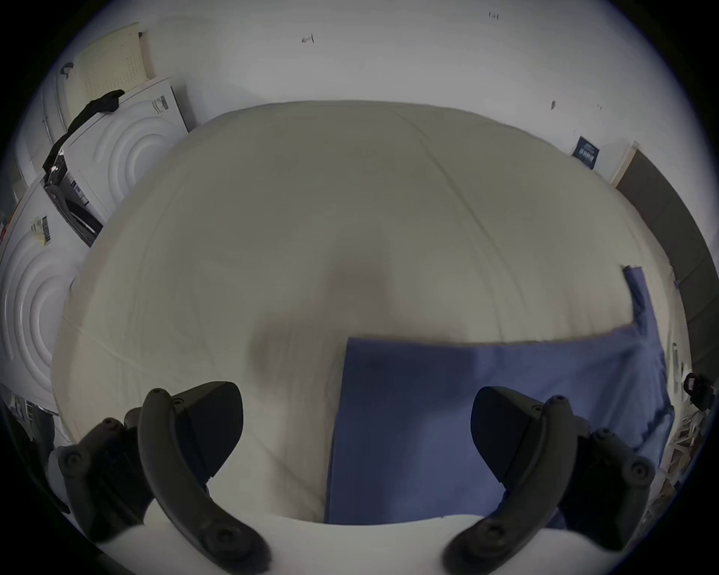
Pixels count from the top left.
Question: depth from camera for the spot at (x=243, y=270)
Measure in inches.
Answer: ~6.9 inches.

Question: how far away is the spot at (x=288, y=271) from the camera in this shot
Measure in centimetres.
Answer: ~17.4 centimetres.

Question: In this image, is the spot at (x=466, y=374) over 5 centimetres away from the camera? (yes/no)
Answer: Yes.

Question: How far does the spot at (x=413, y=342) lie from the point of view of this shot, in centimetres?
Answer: ~14.3 centimetres.

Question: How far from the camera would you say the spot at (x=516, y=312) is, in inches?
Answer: ~5.9 inches.

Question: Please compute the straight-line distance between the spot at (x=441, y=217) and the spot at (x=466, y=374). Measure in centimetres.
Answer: ~15.4 centimetres.

